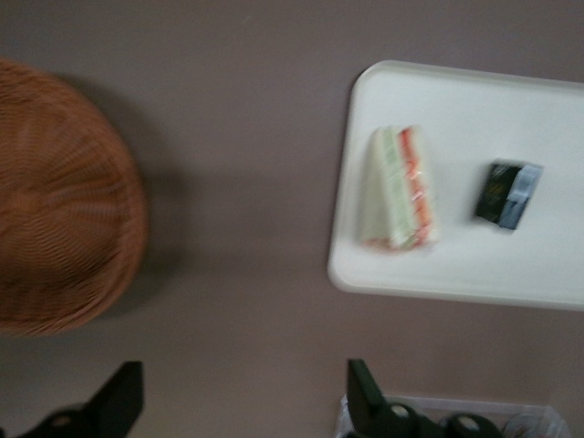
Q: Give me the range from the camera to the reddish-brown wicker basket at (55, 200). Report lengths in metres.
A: 0.403 metres.
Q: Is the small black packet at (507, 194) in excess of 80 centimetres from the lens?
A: Nope.
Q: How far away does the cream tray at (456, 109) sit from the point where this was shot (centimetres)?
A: 40.4 centimetres.
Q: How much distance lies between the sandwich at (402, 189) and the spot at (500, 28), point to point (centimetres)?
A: 21.6 centimetres.
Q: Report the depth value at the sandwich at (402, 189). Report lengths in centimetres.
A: 35.7 centimetres.
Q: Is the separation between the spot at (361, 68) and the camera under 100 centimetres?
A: Yep.
